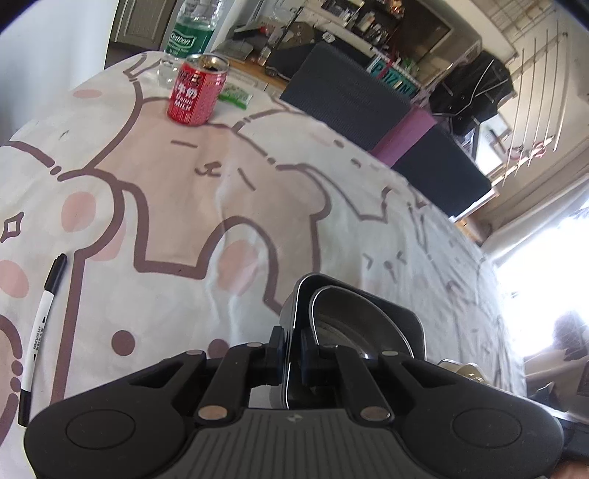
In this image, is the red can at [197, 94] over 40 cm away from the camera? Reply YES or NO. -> NO
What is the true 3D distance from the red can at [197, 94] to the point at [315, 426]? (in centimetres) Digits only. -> 36.2
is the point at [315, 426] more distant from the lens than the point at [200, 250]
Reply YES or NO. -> NO
